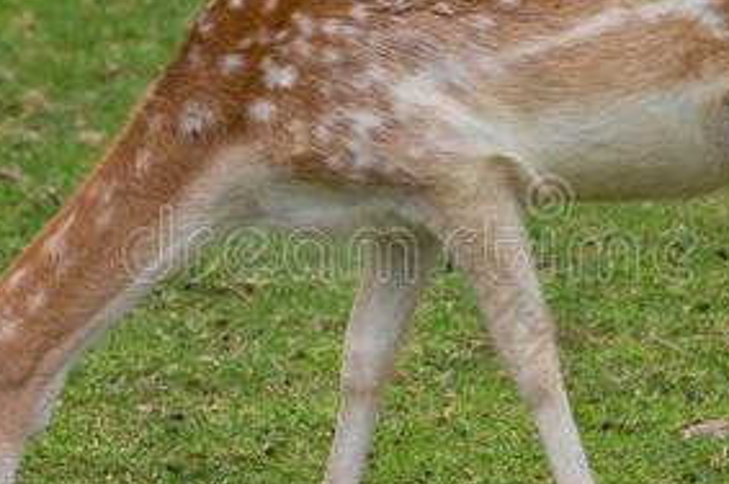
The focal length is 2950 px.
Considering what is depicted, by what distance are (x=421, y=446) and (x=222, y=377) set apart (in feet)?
2.73

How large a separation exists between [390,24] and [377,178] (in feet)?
1.17

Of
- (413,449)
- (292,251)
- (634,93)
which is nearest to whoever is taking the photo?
(634,93)

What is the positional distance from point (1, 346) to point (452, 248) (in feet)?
3.50

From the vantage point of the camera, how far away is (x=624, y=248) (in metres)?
9.60

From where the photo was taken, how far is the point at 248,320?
9.22 metres

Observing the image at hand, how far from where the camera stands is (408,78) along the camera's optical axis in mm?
6651

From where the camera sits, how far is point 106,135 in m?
10.7

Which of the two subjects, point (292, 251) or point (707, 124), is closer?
point (707, 124)

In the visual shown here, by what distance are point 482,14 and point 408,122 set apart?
0.31 meters

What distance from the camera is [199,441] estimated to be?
8235 millimetres

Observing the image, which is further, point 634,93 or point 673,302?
point 673,302

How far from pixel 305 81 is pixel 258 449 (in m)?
1.78

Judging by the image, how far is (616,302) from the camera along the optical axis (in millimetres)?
9187

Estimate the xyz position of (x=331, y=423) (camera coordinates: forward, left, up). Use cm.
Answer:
(838, 10, -52)

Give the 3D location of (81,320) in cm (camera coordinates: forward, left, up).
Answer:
(682, 65, -18)

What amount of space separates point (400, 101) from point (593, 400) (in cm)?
207

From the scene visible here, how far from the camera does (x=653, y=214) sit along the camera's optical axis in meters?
9.85

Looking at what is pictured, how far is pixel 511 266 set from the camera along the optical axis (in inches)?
262

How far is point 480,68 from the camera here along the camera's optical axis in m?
6.67

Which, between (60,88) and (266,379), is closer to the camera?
(266,379)

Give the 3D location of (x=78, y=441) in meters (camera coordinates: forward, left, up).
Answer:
(8.26, 0.80, -0.56)

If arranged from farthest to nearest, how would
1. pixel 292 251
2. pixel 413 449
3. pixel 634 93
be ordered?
pixel 292 251 > pixel 413 449 > pixel 634 93
